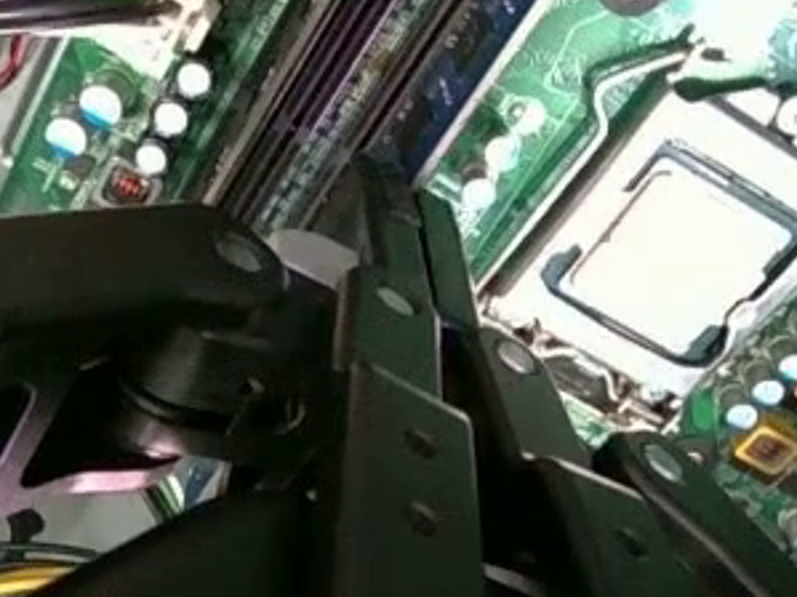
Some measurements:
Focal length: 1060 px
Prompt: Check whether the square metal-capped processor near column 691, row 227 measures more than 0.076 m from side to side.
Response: Nope

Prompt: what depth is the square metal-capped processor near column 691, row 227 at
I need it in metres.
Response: About 0.196 m

